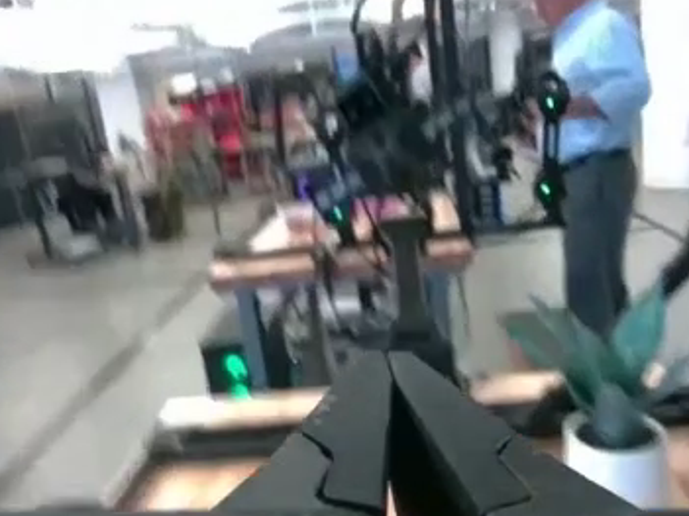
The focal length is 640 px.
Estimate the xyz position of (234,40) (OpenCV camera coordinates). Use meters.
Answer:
(-0.833, -1.643, 4.829)

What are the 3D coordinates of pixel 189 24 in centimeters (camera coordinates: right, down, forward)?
(-117.5, -176.3, 482.8)

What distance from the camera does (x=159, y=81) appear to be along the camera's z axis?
16.154 ft

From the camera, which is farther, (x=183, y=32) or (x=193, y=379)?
(x=183, y=32)

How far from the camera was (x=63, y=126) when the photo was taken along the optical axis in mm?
5057

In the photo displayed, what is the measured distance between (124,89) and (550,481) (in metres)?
5.337

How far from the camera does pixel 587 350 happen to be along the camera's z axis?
2.131ft

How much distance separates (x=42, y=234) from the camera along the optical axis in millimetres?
5276

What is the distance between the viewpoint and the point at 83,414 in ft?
9.723

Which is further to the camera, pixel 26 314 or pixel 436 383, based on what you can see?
pixel 26 314

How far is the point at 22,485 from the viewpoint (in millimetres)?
2434

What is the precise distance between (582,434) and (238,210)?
473.3 centimetres

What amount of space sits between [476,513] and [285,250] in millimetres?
1976

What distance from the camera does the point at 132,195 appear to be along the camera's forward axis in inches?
205.30

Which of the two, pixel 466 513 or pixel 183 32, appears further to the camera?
pixel 183 32

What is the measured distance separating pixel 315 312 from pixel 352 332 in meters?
0.236

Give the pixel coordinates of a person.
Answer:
(593, 103)

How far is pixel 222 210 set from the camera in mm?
5247
